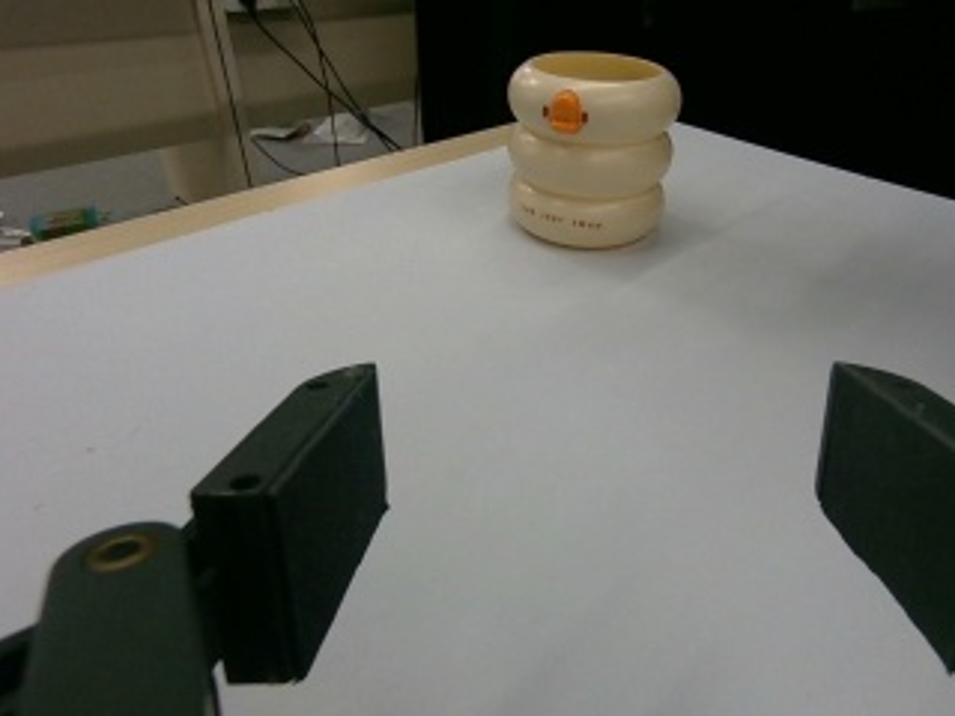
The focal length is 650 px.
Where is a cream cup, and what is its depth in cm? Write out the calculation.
Position in the image: (589, 96)
Edge pixels: (508, 96), (678, 96)
Size in the image = 678 - 508 = 170 px
Physical size ≈ 9.8 cm
Distance = focal length × physical size / size in the image = 650 × 9.8 / 170 = 37.5 cm
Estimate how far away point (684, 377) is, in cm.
30.8
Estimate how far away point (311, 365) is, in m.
0.299
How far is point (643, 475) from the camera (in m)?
0.256
